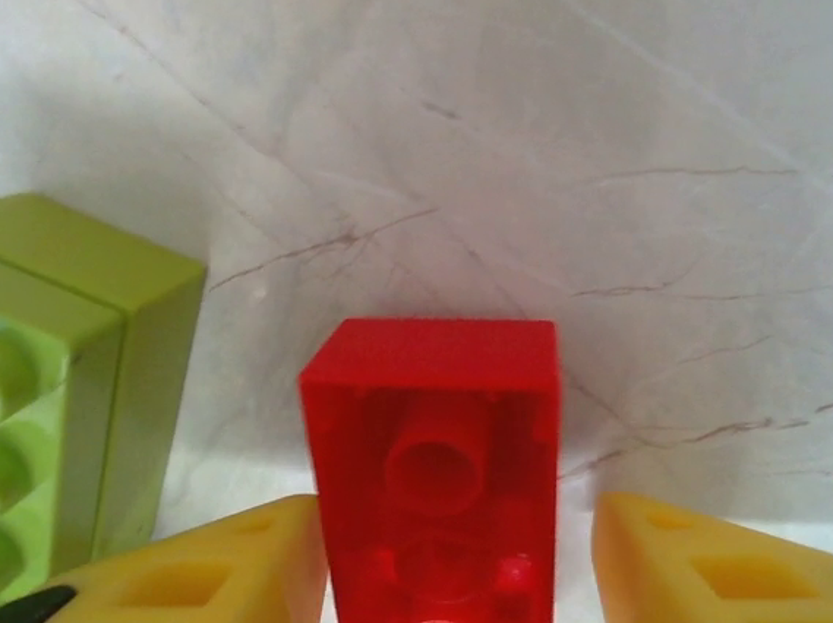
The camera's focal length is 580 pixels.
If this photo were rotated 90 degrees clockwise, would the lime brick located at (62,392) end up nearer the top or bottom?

Top.

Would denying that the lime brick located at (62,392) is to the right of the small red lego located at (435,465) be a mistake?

No.

